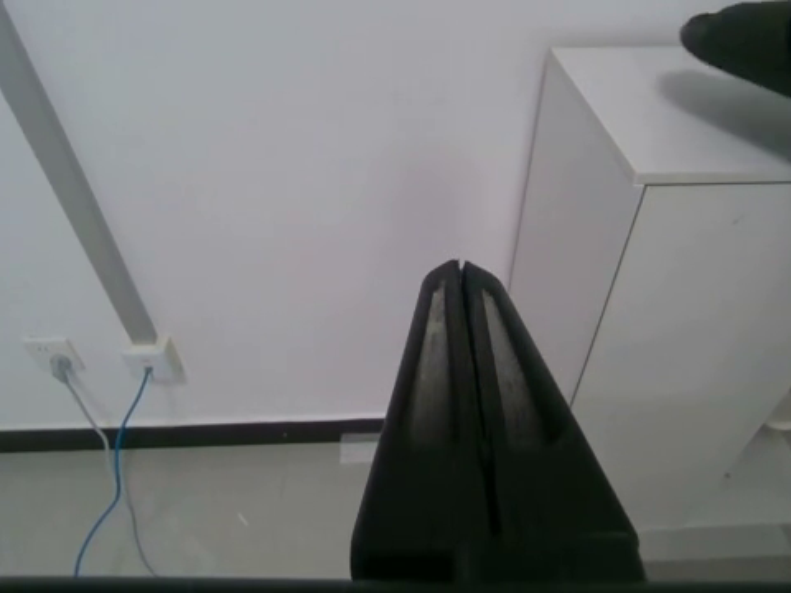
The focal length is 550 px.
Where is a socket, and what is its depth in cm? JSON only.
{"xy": [145, 354], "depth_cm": 84.1}
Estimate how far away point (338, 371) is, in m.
0.94
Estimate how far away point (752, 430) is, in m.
0.64
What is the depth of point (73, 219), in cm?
66.9
